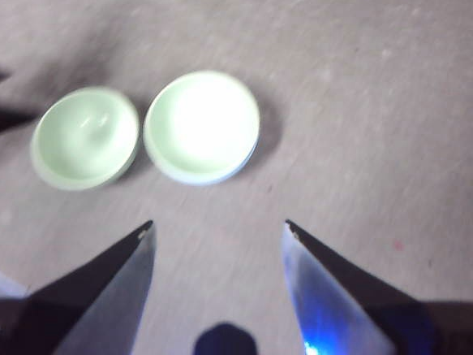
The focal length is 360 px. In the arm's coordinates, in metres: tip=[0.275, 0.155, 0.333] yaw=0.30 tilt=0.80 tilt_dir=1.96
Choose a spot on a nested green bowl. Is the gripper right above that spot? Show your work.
Nested green bowl: pixel (201, 126)
Spot straight below the gripper: (241, 294)
Offset right in the picture ≈ -0.050 m
Offset up in the picture ≈ 0.214 m
Picture right, in the arm's axes = (cos(yaw), sin(yaw)) = (cos(0.30), sin(0.30)) = (0.955, 0.296)
Picture up, in the arm's axes = (-sin(yaw), cos(yaw)) = (-0.296, 0.955)
Move = offset right × picture right + offset up × picture up = -0.050 × (0.955, 0.296) + 0.214 × (-0.296, 0.955) = (-0.111, 0.190) m
Goal = tip + move = (0.275, 0.155) + (-0.111, 0.190) = (0.164, 0.345) m
Length of the move = √((-0.111)² + 0.190²) = 0.220 m
Lined up (within 0.02 m)? 0.220 ≥ 0.02, so no
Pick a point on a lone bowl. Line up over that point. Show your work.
Lone bowl: pixel (84, 137)
Spot straight below the gripper: (241, 294)
Offset right in the picture ≈ -0.216 m
Offset up in the picture ≈ 0.207 m
Picture right, in the arm's axes = (cos(yaw), sin(yaw)) = (cos(0.30), sin(0.30)) = (0.955, 0.296)
Picture up, in the arm's axes = (-sin(yaw), cos(yaw)) = (-0.296, 0.955)
Move = offset right × picture right + offset up × picture up = -0.216 × (0.955, 0.296) + 0.207 × (-0.296, 0.955) = (-0.268, 0.134) m
Goal = tip + move = (0.275, 0.155) + (-0.268, 0.134) = (0.007, 0.289) m
Length of the move = √((-0.268)² + 0.134²) = 0.300 m
Lined up before the move (within 0.02 m)? 0.300 ≥ 0.02, so no
